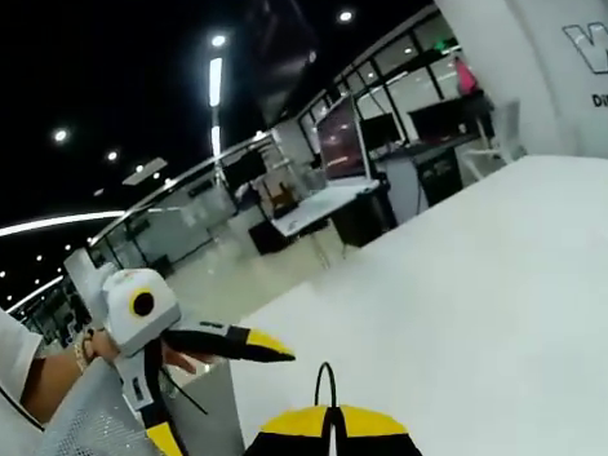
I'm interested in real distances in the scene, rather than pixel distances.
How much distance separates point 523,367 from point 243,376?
1.204 ft

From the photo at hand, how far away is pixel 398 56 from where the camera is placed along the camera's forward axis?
3.12m

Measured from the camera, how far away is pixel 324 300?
468mm

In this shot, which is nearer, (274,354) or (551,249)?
(274,354)

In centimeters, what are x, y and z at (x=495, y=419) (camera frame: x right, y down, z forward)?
(15.5, 15.2, 14.2)

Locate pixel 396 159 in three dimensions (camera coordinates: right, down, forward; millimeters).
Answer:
(696, -545, 1984)

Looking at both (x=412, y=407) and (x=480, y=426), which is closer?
(x=480, y=426)

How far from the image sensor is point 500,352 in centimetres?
20.1

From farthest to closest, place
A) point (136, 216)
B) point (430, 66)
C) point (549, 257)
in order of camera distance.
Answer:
1. point (136, 216)
2. point (430, 66)
3. point (549, 257)

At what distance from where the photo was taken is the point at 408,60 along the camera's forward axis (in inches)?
119.00

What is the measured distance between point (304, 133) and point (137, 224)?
3437 mm

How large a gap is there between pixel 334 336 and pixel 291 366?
75 mm

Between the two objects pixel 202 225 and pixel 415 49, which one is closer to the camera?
pixel 415 49

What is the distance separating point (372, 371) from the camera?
0.27 metres

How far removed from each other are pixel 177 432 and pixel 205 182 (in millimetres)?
4838

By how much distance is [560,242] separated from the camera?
11.48 inches

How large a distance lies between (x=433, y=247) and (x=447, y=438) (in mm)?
372

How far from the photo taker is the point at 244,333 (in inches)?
9.60

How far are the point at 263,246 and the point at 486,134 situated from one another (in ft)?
9.85

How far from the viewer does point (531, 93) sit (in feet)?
4.42

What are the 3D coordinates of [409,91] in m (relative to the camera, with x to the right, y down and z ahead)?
(1.378, -1.957, 3.268)

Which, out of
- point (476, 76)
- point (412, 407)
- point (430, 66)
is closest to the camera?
point (412, 407)

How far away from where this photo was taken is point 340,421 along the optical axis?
0.08 meters
